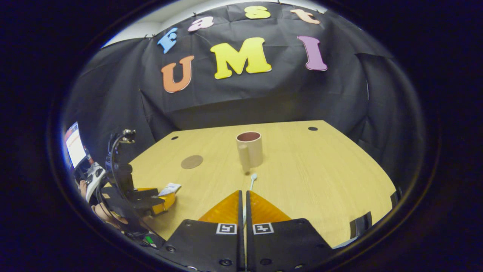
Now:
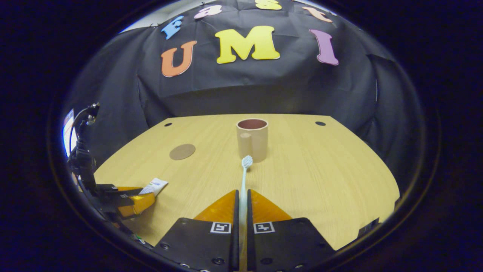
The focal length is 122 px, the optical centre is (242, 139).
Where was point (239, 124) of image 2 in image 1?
[238, 137]
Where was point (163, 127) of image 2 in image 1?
[171, 140]
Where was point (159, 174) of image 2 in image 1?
[174, 180]
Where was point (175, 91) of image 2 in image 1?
[178, 106]
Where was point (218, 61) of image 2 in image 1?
[216, 76]
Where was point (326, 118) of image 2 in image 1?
[319, 123]
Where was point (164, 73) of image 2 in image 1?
[166, 88]
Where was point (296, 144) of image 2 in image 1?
[289, 149]
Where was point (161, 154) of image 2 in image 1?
[173, 165]
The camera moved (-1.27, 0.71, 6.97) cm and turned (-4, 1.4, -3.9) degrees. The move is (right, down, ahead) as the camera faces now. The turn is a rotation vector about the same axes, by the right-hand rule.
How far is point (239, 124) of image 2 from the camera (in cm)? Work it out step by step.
Match in image 1: (238, 137)
Lens distortion: small
Without the rotation = (238, 137) rotated by (4, -1.4, 3.9) degrees = (235, 128)
Shift in x = 235 - 239 = -4 px, too small to triangulate
Estimated depth: about 29.4 cm
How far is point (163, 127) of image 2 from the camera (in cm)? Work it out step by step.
Match in image 1: (171, 140)
Lens distortion: too large to triangulate
Estimated depth: about 59.9 cm
